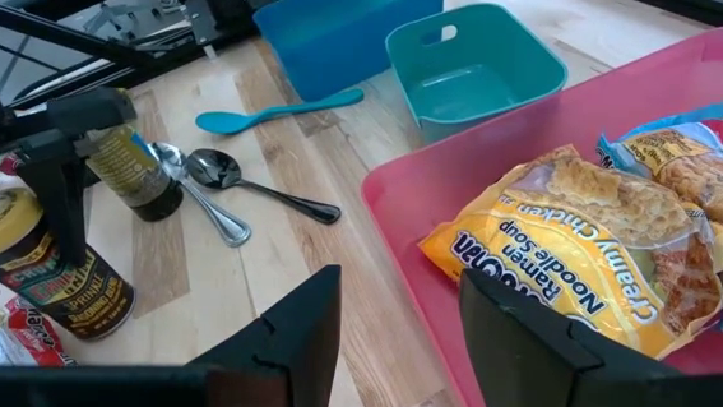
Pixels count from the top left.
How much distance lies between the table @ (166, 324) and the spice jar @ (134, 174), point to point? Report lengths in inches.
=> 5.1 inches.
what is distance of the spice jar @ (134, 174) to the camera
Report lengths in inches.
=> 13.4 inches.
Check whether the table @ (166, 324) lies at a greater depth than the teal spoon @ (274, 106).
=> Nope.
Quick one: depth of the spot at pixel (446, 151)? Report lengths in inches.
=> 10.0 inches.
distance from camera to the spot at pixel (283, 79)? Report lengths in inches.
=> 19.3 inches.
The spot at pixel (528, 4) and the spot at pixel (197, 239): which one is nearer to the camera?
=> The spot at pixel (197, 239).
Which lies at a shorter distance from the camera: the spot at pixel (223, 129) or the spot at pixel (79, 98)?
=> The spot at pixel (79, 98).
